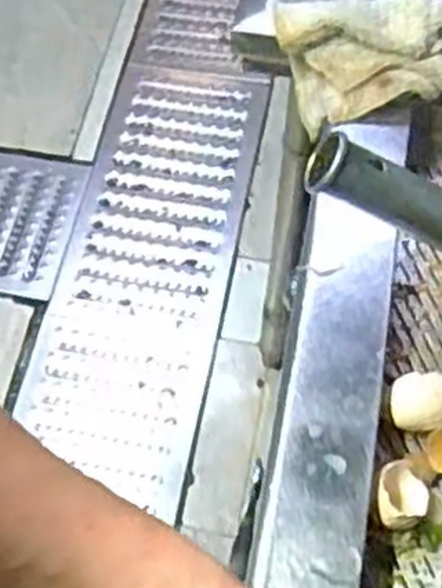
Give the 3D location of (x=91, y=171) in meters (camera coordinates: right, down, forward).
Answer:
(-0.240, -0.227, 1.668)

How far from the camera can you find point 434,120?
794 mm

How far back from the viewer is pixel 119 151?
5.542 feet

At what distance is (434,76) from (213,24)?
3.809ft

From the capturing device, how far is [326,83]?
0.760 metres

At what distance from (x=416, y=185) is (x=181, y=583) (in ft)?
0.805

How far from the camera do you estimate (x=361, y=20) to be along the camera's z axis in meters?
0.757

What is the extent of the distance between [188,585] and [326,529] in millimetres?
235

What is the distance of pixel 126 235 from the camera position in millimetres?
1617

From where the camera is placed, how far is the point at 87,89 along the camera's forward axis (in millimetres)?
1737

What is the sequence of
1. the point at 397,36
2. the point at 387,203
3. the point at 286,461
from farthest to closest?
the point at 397,36, the point at 286,461, the point at 387,203

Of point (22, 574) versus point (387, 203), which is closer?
point (22, 574)

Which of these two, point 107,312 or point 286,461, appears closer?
point 286,461

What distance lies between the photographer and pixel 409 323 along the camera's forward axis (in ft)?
2.317

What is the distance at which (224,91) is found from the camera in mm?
1747

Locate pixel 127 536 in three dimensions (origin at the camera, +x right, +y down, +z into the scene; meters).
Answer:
(-0.038, 0.098, 0.369)

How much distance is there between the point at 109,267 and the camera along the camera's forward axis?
5.205 feet

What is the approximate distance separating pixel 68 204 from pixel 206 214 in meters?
0.251

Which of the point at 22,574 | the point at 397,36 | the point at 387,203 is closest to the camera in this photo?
the point at 22,574

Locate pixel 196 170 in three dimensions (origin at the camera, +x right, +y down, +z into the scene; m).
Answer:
(-0.046, -0.231, 1.684)

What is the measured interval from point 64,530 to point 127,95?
147.1 centimetres

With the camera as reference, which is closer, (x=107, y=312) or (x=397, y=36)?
(x=397, y=36)

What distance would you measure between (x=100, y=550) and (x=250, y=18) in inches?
22.17
